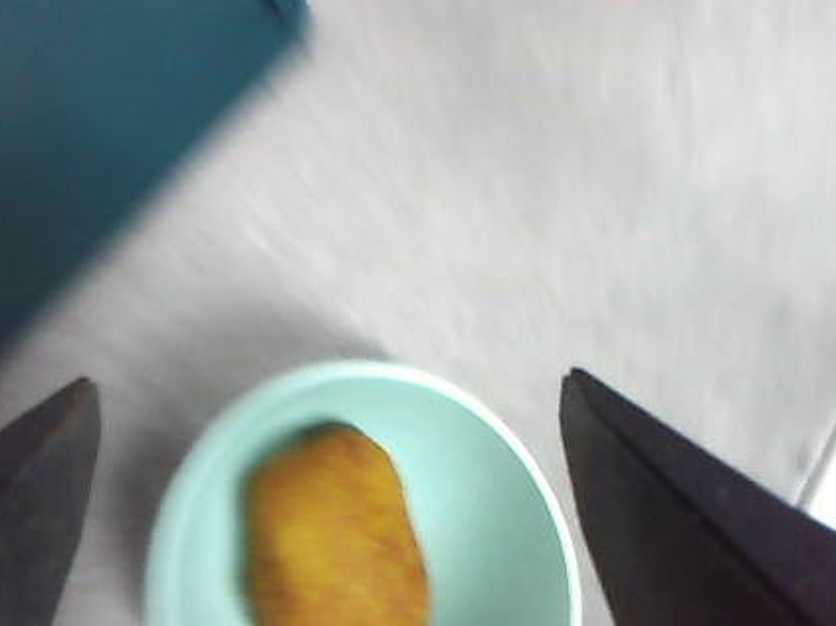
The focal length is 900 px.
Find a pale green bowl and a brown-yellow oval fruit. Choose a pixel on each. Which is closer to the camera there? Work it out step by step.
Pale green bowl: pixel (492, 533), depth ≈ 29.2 cm
Brown-yellow oval fruit: pixel (339, 583), depth ≈ 25.8 cm
Comparison: 25.8 < 29.2
Closer to the camera: brown-yellow oval fruit
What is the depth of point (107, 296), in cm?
32.4
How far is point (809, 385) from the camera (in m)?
0.361
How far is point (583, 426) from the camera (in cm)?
11.1
